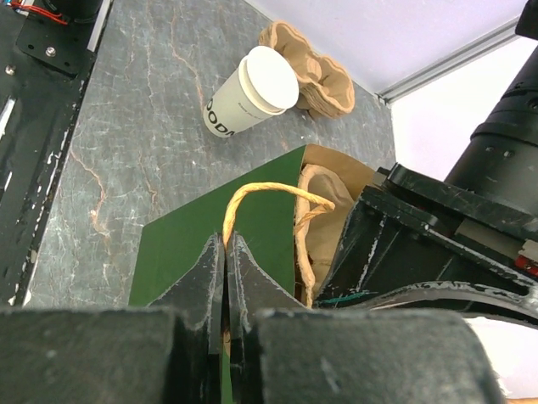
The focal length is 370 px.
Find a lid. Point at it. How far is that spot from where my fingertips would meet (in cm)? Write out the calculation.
Where the fingertips would meet: pixel (226, 242), depth ~ 15.0 cm
Lid: pixel (271, 73), depth ~ 47.2 cm
Forward = object depth - fingertip depth = 47.2 - 15.0 = 32.2 cm
Right of the fingertips ~ 5.4 cm
Down from the fingertips ~ -18.2 cm
Total distance = sqrt(forward**2 + right**2 + down**2) = sqrt(32.2**2 + 5.4**2 + (-18.2)**2) = 37.4 cm
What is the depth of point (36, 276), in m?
0.366
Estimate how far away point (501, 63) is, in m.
0.782
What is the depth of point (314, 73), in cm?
63.8
